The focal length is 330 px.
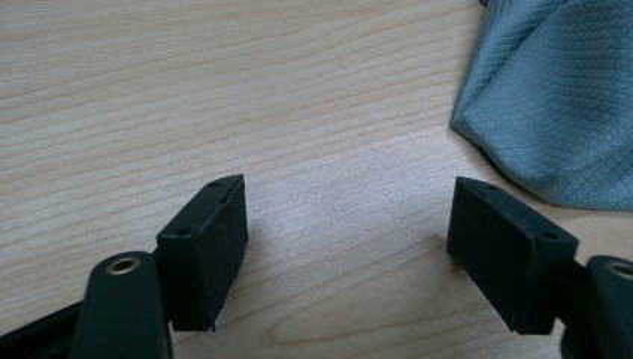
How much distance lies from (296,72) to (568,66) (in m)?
0.103

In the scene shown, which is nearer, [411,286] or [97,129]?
[411,286]

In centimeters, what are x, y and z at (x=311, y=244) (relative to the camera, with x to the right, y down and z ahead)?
(-0.2, 2.1, 10.5)

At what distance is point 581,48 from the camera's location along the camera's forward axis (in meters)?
0.110

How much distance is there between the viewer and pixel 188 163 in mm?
121

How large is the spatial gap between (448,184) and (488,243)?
0.147 feet

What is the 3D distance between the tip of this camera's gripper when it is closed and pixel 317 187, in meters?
0.011

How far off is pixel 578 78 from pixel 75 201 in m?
0.179

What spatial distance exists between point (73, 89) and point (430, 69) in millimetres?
157

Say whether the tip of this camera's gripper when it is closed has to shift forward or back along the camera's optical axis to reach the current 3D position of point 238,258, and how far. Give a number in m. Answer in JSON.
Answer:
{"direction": "back", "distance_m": 0.026}

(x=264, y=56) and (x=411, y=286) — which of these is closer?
(x=411, y=286)

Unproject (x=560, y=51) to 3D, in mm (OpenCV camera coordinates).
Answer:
(89, -47, 117)

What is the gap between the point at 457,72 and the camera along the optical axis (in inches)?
5.72

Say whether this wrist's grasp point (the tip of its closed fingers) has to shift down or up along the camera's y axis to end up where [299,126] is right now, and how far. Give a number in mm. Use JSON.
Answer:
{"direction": "up", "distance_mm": 29}

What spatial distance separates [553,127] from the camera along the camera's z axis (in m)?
0.113

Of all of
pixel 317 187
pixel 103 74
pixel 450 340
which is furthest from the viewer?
pixel 103 74

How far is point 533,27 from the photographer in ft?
0.456

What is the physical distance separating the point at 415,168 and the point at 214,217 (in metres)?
0.078

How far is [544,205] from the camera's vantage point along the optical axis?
0.112m

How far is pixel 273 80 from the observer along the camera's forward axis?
0.467 ft

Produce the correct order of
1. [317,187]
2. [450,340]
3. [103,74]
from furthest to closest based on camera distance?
[103,74], [317,187], [450,340]

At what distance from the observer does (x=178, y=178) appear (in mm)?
117

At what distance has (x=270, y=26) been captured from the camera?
16.1cm

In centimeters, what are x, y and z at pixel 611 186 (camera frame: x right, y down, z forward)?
(9.8, 0.2, 10.7)

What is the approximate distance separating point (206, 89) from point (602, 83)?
0.143 meters

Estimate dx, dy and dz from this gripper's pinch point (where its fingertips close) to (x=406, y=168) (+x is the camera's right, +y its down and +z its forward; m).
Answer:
(0.024, -0.012, 0.006)

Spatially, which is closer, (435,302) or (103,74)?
(435,302)
